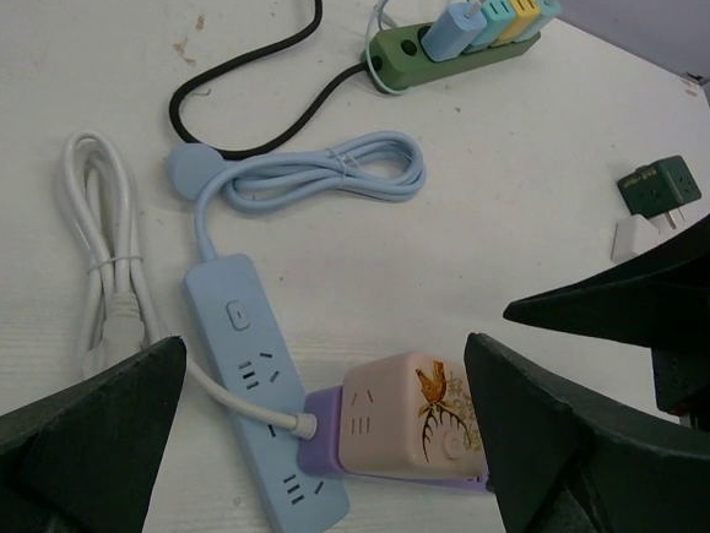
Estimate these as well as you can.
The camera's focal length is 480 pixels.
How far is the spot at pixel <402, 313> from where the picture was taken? Roughly 14.9 inches.
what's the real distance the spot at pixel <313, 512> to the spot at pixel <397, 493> approx 3.1 inches
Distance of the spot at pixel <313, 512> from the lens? Roughly 10.7 inches.
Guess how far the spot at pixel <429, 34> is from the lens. 16.9 inches or so.
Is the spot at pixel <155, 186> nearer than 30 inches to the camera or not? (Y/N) Y
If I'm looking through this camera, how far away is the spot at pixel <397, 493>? 13.0 inches, roughly.
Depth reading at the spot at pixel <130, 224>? 11.2 inches from the camera.
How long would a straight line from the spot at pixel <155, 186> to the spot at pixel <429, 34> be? Just about 11.0 inches.
